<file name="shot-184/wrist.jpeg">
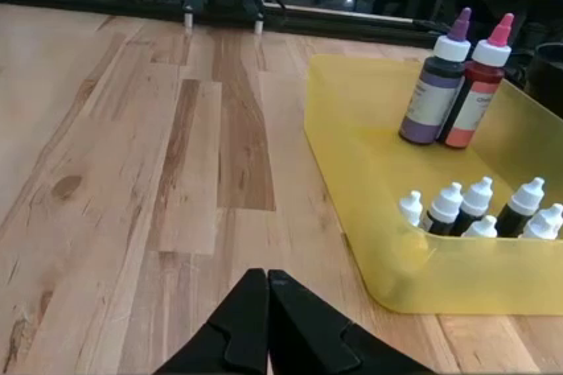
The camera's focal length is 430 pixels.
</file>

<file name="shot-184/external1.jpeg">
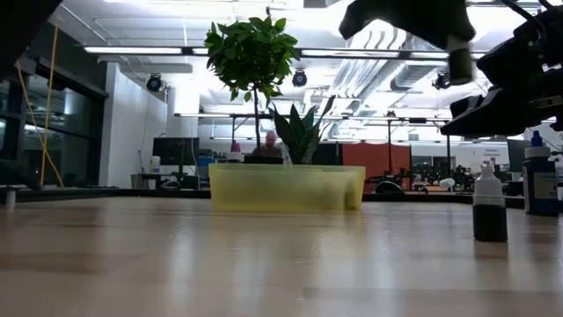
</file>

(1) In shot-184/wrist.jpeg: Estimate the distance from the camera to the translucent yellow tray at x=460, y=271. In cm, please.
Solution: 22.6
